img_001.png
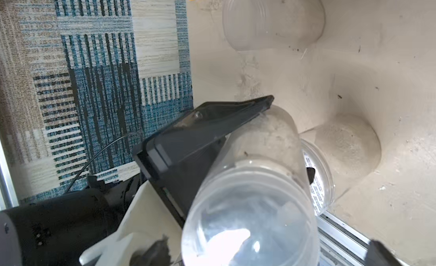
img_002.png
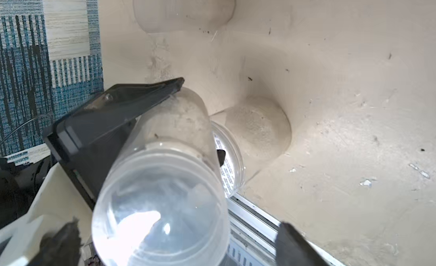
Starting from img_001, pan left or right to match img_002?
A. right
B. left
A.
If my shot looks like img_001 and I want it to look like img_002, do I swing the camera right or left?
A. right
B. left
A.
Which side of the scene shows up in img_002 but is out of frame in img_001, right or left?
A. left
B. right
B.
